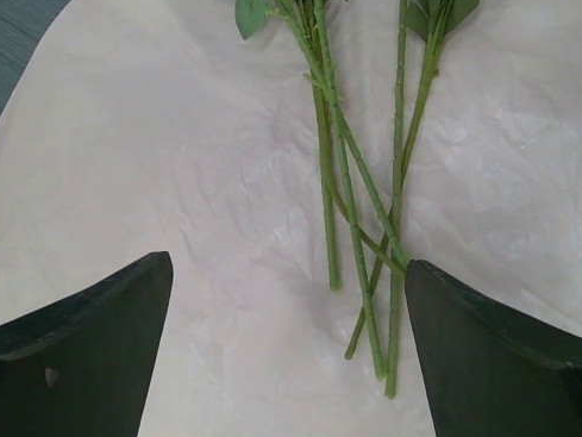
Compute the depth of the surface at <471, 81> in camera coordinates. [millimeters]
Approximately 269mm.
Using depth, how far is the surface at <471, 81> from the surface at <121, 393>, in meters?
The distance is about 0.247m.
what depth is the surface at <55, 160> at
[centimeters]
34.8cm or so.
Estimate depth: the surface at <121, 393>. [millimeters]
Looks like 111mm.
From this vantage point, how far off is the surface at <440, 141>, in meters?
0.272m.
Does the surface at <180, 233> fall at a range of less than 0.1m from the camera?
no
